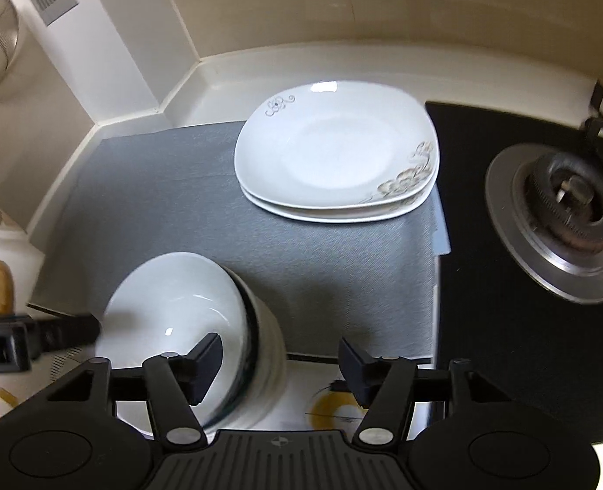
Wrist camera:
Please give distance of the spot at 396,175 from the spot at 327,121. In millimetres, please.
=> 121 millimetres
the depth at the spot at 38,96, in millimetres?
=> 322 millimetres
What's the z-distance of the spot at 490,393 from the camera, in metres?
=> 0.070 metres
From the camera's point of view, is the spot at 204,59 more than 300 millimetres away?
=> yes
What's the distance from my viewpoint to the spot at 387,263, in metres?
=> 0.281 metres
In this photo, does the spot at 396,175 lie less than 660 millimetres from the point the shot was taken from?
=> yes
